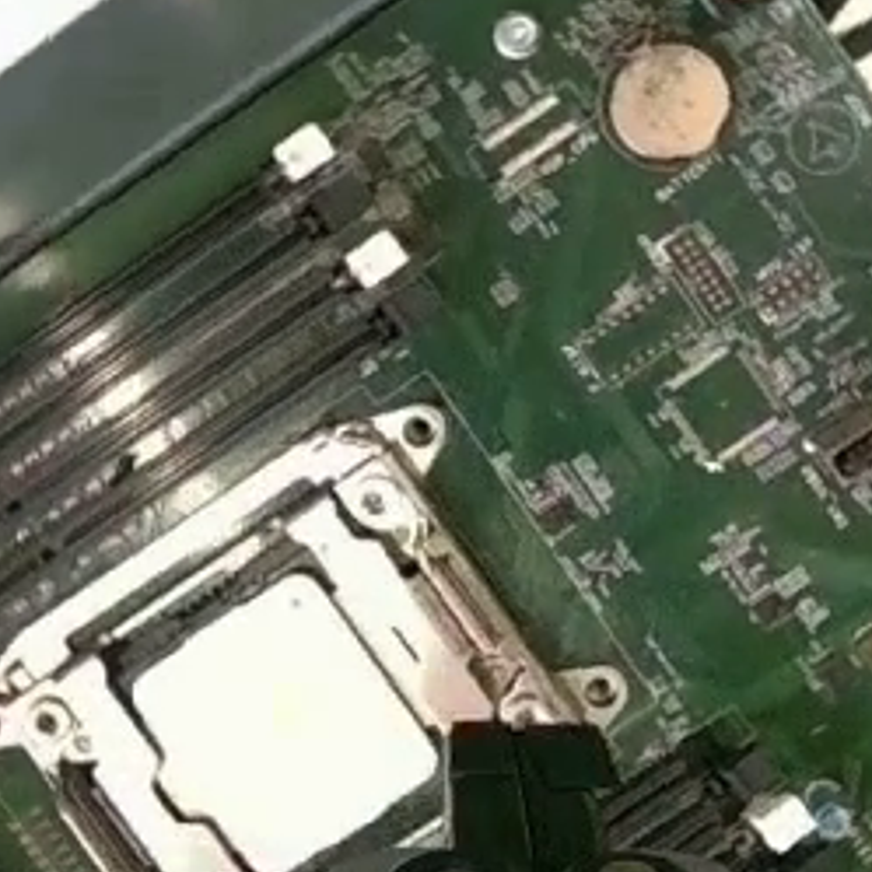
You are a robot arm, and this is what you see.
Not the length, the width: how wide is the cpu in centimeters? Tell me briefly.

Around 4.4 cm, I'd say.

Depth to the cpu, please. In centimeters, please. Tell me briefly.

About 23.8 cm.

